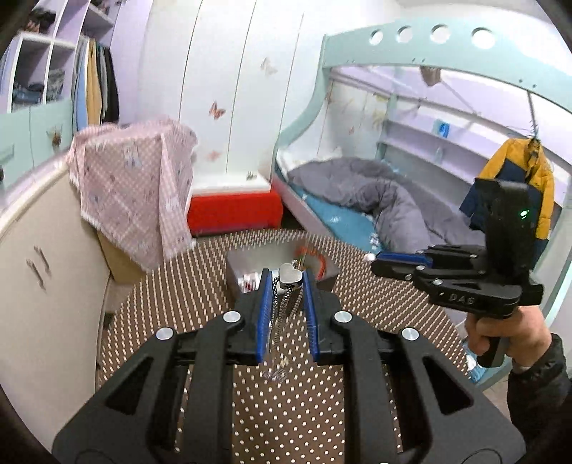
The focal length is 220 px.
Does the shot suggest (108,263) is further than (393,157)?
No

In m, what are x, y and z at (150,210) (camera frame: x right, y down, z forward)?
(-0.603, -0.045, 0.843)

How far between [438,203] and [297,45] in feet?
5.069

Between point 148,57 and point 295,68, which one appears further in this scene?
point 295,68

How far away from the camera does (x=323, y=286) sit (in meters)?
0.296

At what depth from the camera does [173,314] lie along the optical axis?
0.262 m

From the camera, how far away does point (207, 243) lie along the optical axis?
415mm

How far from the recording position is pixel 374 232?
112.4cm

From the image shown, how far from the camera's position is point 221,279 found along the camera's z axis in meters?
0.342

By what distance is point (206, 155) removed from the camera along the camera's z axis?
154.2cm

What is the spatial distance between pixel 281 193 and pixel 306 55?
3.805 ft

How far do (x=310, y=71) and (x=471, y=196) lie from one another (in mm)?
1511

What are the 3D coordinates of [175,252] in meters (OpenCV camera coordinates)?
(-0.496, 0.139, 0.886)

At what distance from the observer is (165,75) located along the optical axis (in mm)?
1092

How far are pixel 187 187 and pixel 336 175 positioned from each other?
997mm

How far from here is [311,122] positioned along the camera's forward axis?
1689mm

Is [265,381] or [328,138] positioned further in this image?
[328,138]

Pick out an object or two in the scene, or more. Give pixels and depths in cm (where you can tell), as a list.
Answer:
- silver heart pendant (289,273)
- box (250,261): 29.9 cm
